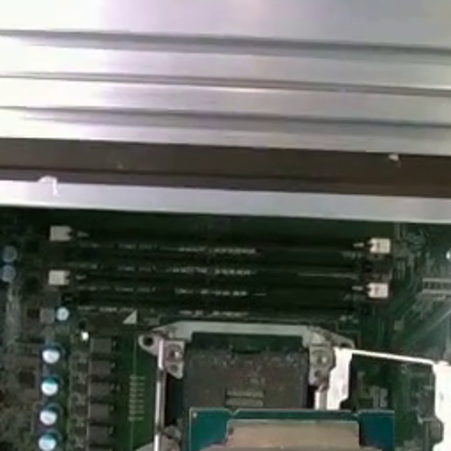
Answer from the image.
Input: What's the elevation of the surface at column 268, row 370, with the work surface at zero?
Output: 2.2 cm
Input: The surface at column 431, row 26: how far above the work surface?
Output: 0.0 cm
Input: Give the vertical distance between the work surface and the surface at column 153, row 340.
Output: 2.1 cm
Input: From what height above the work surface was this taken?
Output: 35.9 cm
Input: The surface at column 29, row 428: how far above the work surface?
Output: 2.0 cm
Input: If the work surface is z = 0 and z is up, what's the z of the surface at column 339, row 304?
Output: 2.3 cm
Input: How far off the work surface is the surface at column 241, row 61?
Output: 0.0 cm
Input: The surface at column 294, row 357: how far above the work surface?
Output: 2.3 cm
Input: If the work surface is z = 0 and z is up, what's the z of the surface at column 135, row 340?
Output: 2.1 cm
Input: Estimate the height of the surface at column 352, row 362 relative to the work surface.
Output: 2.9 cm
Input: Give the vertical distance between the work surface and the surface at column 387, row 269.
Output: 3.7 cm
